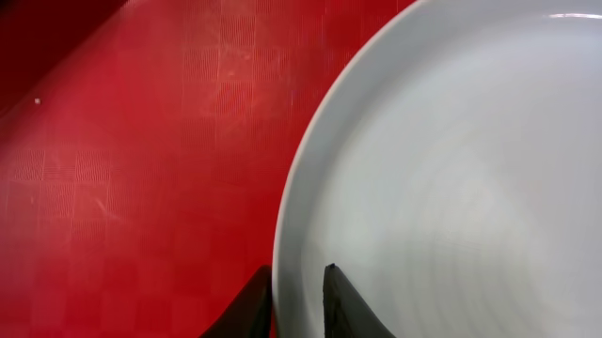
* **the plate located at (442, 198) distance (gripper tips):** 0.05 m
